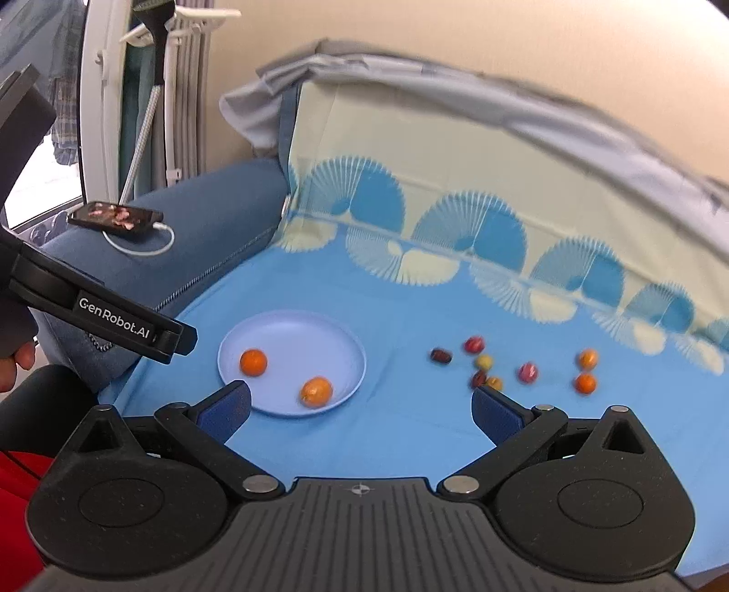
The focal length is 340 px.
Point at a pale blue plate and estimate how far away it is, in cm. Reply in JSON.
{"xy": [292, 328], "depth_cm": 51.1}
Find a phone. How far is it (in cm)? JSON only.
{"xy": [116, 217], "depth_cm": 39.7}
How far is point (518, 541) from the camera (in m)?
0.040
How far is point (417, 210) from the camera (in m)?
0.764
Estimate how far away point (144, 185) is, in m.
0.841
